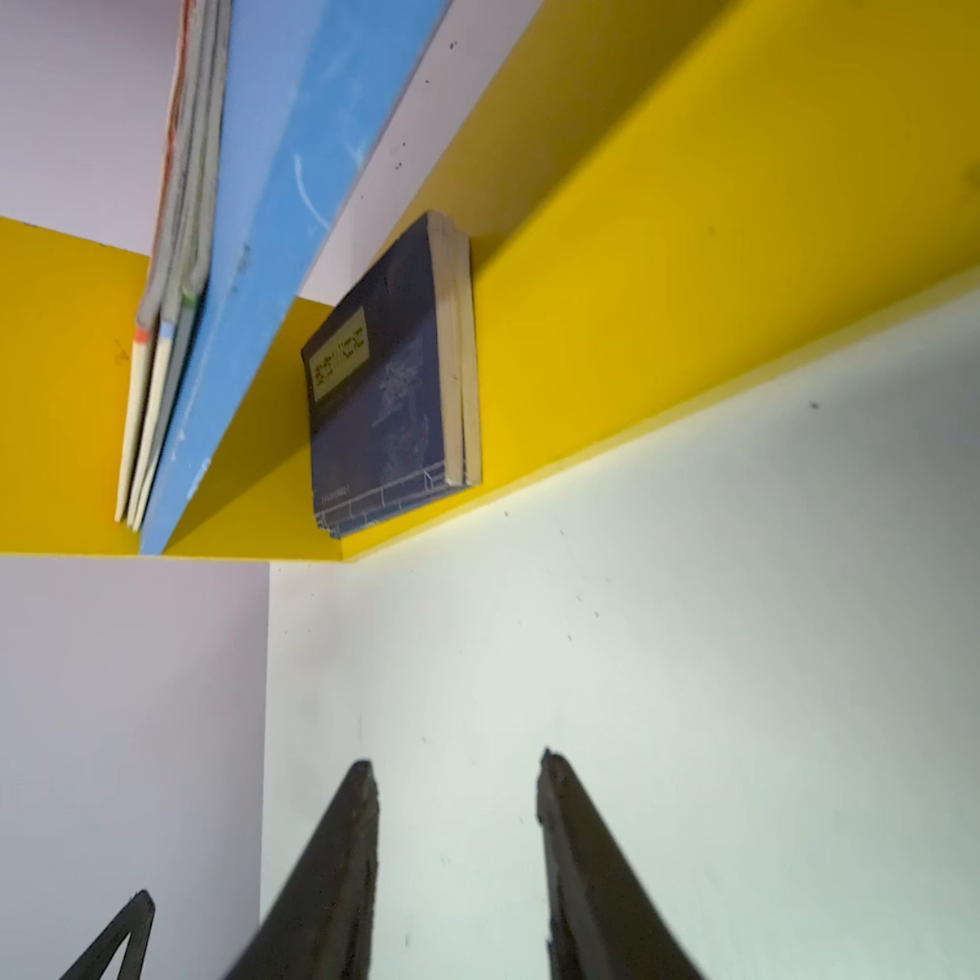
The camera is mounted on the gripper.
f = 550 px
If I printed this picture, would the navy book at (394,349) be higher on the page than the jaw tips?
yes
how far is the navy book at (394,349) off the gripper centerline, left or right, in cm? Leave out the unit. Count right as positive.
-3.5
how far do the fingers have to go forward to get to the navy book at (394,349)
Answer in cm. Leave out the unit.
24.4
